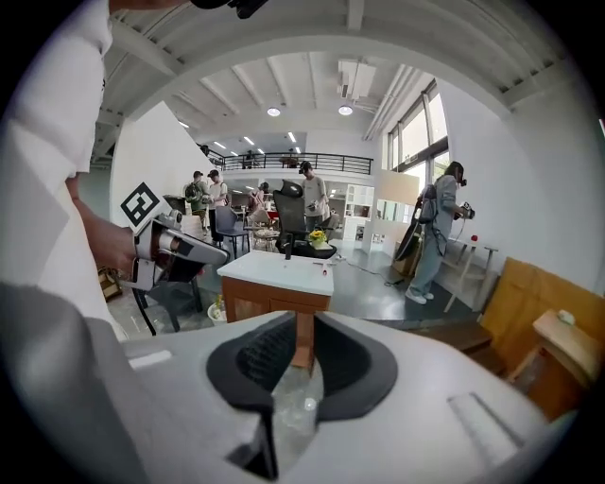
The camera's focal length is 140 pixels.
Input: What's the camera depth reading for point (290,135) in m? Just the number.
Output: 6.29
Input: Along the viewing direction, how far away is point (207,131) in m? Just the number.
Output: 5.42
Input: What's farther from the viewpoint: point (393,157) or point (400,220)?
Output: point (393,157)
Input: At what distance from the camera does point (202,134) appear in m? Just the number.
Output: 5.42
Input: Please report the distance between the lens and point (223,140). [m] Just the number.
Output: 5.86
